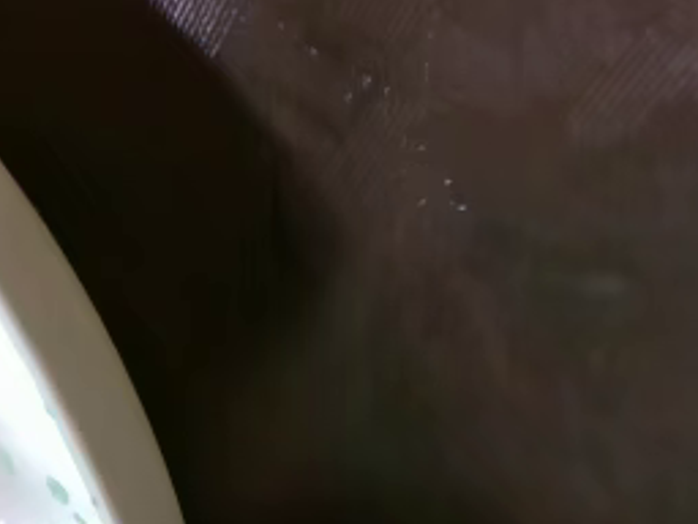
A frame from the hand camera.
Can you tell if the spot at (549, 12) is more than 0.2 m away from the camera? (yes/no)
No
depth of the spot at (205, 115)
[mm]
~80 mm
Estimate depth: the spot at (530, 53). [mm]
~71 mm
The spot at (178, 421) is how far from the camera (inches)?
~3.5 in
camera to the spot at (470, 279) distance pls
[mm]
~77 mm
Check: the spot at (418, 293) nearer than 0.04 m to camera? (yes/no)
No
